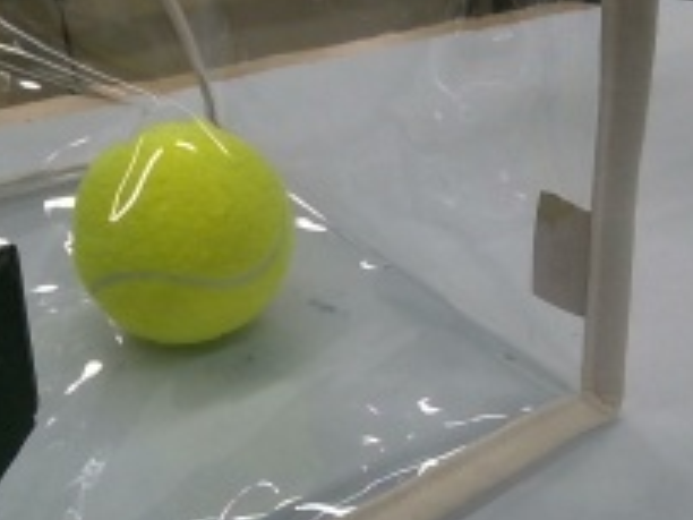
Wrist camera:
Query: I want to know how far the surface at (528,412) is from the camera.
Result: 0.210 m.
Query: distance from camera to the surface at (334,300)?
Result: 0.259 m.
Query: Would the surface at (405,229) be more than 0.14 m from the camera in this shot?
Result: Yep.
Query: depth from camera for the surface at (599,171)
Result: 0.173 m.
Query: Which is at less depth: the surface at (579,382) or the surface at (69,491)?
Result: The surface at (69,491).
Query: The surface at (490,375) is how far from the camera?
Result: 0.223 m.
